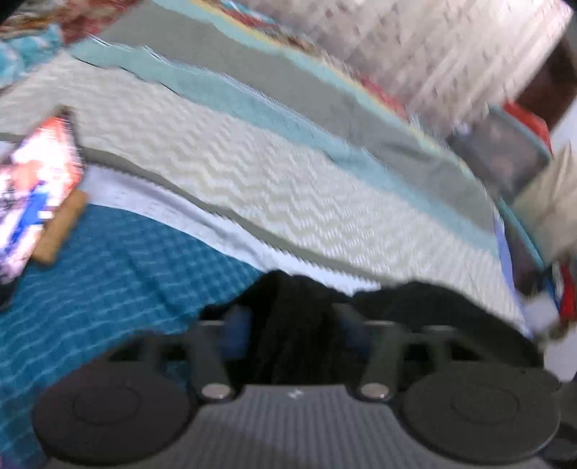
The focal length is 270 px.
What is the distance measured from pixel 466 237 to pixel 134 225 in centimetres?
78.6

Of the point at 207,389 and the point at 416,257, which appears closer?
the point at 207,389

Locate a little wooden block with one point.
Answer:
(61, 227)

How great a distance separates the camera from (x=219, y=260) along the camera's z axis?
0.685ft

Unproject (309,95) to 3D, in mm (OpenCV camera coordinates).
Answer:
(27, -334, 520)

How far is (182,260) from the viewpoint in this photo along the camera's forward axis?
0.19 meters

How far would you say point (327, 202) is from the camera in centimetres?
38.3

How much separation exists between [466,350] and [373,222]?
0.36m

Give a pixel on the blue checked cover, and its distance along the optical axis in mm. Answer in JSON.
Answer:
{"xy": [108, 289], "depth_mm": 139}

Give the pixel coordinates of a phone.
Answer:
(32, 187)

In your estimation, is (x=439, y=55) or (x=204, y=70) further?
(x=439, y=55)

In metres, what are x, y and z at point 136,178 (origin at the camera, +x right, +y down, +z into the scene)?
(-0.147, -0.063, 0.209)

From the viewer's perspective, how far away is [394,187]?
1.850 ft

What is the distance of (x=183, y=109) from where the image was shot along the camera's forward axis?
0.34 meters

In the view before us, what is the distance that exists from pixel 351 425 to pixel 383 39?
1391mm

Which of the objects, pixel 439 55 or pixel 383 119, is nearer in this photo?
pixel 383 119

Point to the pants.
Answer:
[292, 325]

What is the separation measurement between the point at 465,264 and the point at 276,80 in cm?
58.4

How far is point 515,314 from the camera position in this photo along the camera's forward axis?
21.78 inches

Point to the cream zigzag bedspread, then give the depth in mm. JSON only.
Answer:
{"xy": [289, 187], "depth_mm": 348}

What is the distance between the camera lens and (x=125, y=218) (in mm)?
178

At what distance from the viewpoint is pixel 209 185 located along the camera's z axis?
10.38 inches
